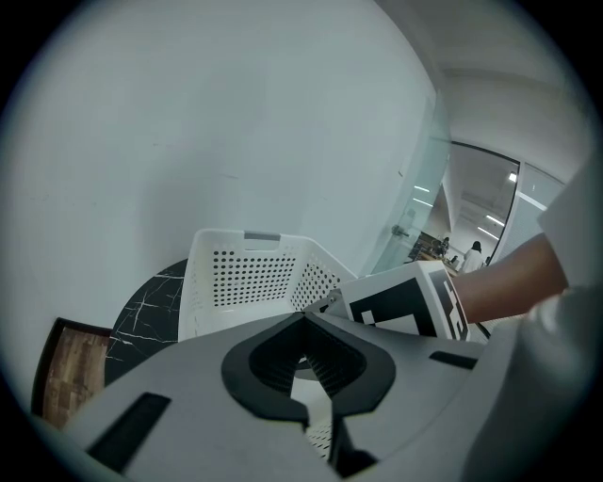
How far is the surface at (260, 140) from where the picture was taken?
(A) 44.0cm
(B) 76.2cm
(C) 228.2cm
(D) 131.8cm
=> (A)
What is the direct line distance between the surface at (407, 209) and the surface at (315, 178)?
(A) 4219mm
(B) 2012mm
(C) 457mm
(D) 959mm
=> (D)
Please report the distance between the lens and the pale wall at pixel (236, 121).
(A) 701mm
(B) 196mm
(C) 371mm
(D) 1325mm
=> (C)
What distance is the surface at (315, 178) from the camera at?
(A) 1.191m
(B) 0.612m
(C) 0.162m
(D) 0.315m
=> (B)
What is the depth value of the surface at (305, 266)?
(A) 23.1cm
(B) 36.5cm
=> (B)
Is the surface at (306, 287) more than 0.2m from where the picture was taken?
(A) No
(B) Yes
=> (B)
